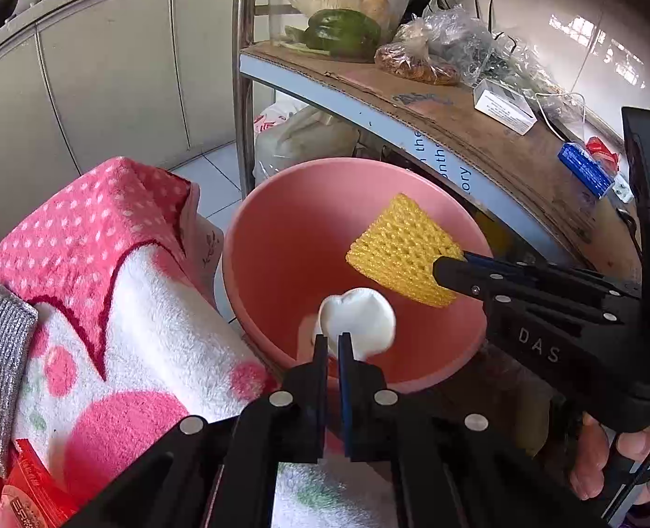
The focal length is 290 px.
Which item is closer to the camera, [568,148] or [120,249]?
[120,249]

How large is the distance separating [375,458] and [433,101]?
31.7cm

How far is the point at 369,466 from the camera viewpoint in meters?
0.116

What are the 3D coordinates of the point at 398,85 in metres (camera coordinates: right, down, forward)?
(0.083, -0.206, 0.280)

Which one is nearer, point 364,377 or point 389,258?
point 364,377

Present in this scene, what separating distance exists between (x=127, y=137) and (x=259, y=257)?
0.817m

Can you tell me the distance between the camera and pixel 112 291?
135mm

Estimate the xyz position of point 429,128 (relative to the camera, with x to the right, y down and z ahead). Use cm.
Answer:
(9.6, -12.7, 23.6)

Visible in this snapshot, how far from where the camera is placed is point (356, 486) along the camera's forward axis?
0.096m

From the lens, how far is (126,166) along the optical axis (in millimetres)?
194

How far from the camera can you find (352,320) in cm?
16.9

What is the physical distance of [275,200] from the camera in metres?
0.260

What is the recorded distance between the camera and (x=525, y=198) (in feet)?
0.641

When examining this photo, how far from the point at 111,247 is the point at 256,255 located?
128mm

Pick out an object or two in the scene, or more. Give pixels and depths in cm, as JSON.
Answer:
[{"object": "pink bucket", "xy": [290, 233], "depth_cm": 30.1}, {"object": "paper cup", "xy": [358, 322], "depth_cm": 16.8}]

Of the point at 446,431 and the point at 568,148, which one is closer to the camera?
the point at 446,431

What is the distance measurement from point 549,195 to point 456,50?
28.6 centimetres

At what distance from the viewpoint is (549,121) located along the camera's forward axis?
0.981 feet
